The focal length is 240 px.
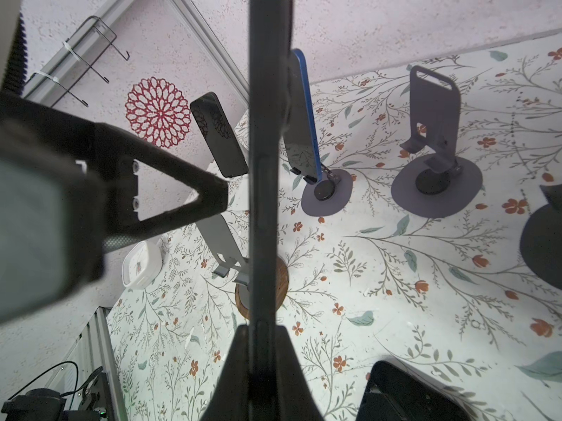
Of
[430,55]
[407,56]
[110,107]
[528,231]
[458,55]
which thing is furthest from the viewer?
[110,107]

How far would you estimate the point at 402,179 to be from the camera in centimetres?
31.9

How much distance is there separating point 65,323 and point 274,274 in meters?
0.802

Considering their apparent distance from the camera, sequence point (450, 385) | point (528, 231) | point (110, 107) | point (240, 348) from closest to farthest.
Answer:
point (240, 348) → point (450, 385) → point (528, 231) → point (110, 107)

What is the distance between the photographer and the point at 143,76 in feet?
1.882

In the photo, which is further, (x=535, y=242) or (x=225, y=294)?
(x=225, y=294)

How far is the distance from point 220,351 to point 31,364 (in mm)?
591

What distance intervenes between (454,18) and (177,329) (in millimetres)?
651

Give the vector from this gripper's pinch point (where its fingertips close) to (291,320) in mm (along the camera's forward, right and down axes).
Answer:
(208, 19, 82)

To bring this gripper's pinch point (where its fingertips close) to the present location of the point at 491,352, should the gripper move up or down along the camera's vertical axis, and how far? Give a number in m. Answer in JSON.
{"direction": "down", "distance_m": 0.056}

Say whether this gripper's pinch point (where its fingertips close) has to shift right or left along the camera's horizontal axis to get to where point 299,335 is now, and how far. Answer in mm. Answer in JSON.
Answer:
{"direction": "right", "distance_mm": 29}

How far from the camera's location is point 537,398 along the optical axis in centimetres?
18.2

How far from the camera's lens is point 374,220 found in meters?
0.312

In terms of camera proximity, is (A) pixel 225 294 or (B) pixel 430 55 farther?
(B) pixel 430 55

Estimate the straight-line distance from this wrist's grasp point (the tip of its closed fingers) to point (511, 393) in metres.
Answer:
0.212

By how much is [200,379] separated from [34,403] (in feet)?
0.753

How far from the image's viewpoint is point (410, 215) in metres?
0.292

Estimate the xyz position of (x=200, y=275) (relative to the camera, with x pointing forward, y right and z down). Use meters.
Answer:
(0.444, -0.156, 0.116)

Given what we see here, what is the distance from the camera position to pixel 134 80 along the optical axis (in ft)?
1.843

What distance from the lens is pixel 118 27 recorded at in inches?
20.38

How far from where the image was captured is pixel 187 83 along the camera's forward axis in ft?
2.135

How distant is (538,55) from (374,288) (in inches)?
12.94

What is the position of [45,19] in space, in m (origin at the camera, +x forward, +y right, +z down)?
(0.424, -0.473, -0.357)

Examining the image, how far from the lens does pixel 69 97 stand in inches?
18.93

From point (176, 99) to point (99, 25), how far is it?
211 mm

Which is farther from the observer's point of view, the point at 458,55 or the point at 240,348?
the point at 458,55

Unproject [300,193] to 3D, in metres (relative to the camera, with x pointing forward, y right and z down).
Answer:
(0.408, 0.032, -0.027)
